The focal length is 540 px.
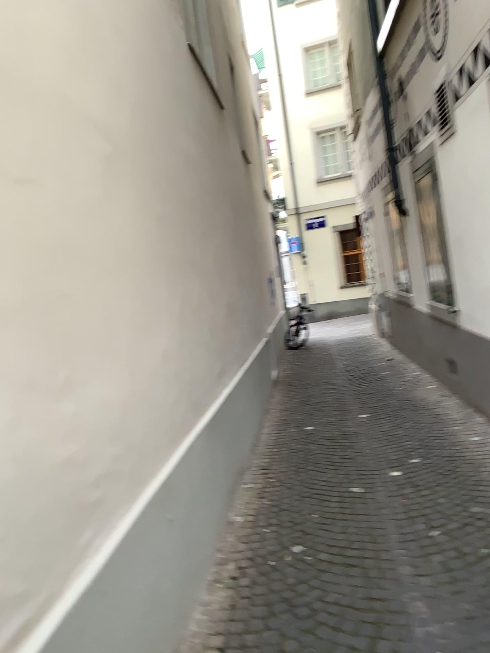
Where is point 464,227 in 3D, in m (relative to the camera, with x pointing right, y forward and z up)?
(1.89, 4.72, 0.85)

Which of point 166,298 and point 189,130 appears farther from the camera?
point 189,130

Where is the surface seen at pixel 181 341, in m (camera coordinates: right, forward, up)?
(-0.37, 3.08, -0.10)

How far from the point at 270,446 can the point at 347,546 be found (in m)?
1.92

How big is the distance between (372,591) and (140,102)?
265 centimetres

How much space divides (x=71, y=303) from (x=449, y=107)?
13.1 feet

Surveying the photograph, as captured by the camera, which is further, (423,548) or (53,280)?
(423,548)

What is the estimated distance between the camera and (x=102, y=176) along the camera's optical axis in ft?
7.05

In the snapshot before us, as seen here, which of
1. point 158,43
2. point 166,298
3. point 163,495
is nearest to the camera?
point 163,495

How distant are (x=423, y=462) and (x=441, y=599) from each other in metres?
1.73

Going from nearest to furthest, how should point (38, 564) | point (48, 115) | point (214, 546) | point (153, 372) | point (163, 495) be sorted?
point (38, 564)
point (48, 115)
point (163, 495)
point (153, 372)
point (214, 546)

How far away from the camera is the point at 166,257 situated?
2926 millimetres

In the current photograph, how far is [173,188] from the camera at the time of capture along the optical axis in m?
3.25

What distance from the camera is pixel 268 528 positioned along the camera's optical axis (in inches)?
130

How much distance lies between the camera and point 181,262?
326cm

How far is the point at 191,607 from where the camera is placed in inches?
96.8

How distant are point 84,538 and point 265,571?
1.45 meters

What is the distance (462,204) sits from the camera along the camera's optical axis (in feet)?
15.3

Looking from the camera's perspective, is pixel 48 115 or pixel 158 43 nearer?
pixel 48 115

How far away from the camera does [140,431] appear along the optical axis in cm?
225

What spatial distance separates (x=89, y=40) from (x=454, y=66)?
317cm

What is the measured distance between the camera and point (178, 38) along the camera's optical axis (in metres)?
4.24

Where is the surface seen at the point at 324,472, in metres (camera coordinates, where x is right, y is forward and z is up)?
(0.60, 4.16, -1.13)
